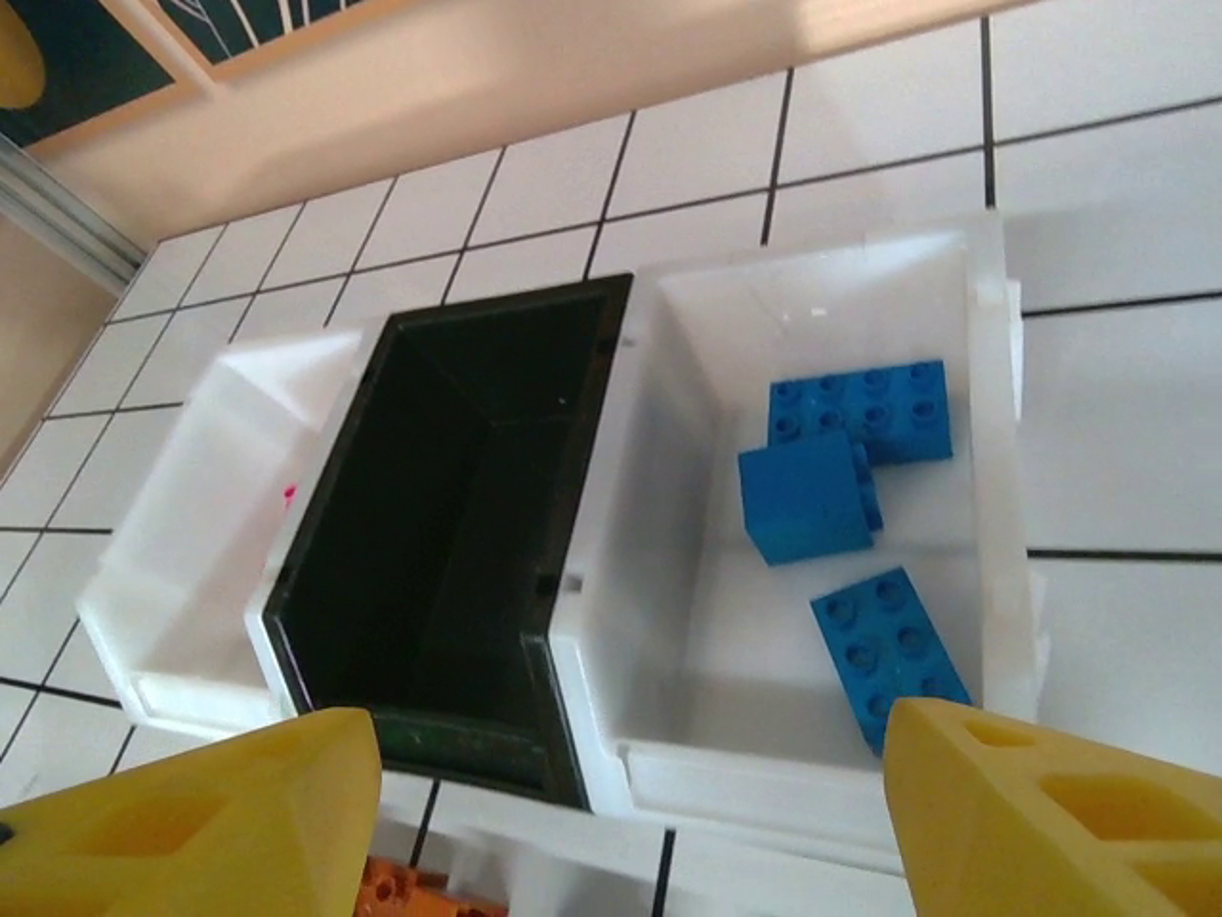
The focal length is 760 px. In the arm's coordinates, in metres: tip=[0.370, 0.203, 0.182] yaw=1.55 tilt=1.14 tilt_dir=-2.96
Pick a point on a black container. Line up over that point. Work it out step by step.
Black container: at (413, 597)
Where the gripper would land: (867, 899)
Gap right in the image ≈ -0.163 m
Gap up in the image ≈ 0.122 m
Image right, in the arm's axes = (cos(yaw), sin(yaw)) = (cos(1.55), sin(1.55)) = (0.021, 1.000)
Image up, in the arm's axes = (-sin(yaw), cos(yaw)) = (-1.000, 0.021)
Move = gap right × image right + gap up × image up = -0.163 × (0.021, 1.000) + 0.122 × (-1.000, 0.021) = (-0.125, -0.160) m
Target = tip + move = (0.370, 0.203) + (-0.125, -0.160) = (0.245, 0.043) m
Distance to move = √((-0.125)² + (-0.160)²) = 0.203 m
Already lined up (within 0.02 m)? 0.203 ≥ 0.02, so no
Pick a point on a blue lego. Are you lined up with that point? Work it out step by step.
Blue lego: at (888, 654)
Where the gripper would land: (867, 899)
Gap right in the image ≈ 0.023 m
Gap up in the image ≈ 0.061 m
Image right, in the arm's axes = (cos(yaw), sin(yaw)) = (cos(1.55), sin(1.55)) = (0.021, 1.000)
Image up, in the arm's axes = (-sin(yaw), cos(yaw)) = (-1.000, 0.021)
Move = gap right × image right + gap up × image up = 0.023 × (0.021, 1.000) + 0.061 × (-1.000, 0.021) = (-0.061, 0.024) m
Target = tip + move = (0.370, 0.203) + (-0.061, 0.024) = (0.309, 0.227) m
Distance to move = √((-0.061)² + 0.024²) = 0.066 m
Lined up (within 0.02 m)? 0.066 ≥ 0.02, so no
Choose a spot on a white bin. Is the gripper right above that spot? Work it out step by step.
White bin: at (711, 717)
Where the gripper would land: (867, 899)
Gap right in the image ≈ -0.041 m
Gap up in the image ≈ 0.058 m
Image right, in the arm's axes = (cos(yaw), sin(yaw)) = (cos(1.55), sin(1.55)) = (0.021, 1.000)
Image up, in the arm's axes = (-sin(yaw), cos(yaw)) = (-1.000, 0.021)
Move = gap right × image right + gap up × image up = -0.041 × (0.021, 1.000) + 0.058 × (-1.000, 0.021) = (-0.059, -0.040) m
Target = tip + move = (0.370, 0.203) + (-0.059, -0.040) = (0.311, 0.163) m
Distance to move = √((-0.059)² + (-0.040)²) = 0.071 m
Lined up (within 0.02 m)? 0.071 ≥ 0.02, so no
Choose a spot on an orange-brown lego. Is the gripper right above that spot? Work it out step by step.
Orange-brown lego: at (388, 883)
Where the gripper would land: (867, 899)
Gap right in the image ≈ -0.157 m
Gap up in the image ≈ 0.012 m
Image right, in the arm's axes = (cos(yaw), sin(yaw)) = (cos(1.55), sin(1.55)) = (0.021, 1.000)
Image up, in the arm's axes = (-sin(yaw), cos(yaw)) = (-1.000, 0.021)
Move = gap right × image right + gap up × image up = -0.157 × (0.021, 1.000) + 0.012 × (-1.000, 0.021) = (-0.015, -0.157) m
Target = tip + move = (0.370, 0.203) + (-0.015, -0.157) = (0.355, 0.046) m
Distance to move = √((-0.015)² + (-0.157)²) = 0.158 m
Lined up (within 0.02 m)? 0.158 ≥ 0.02, so no
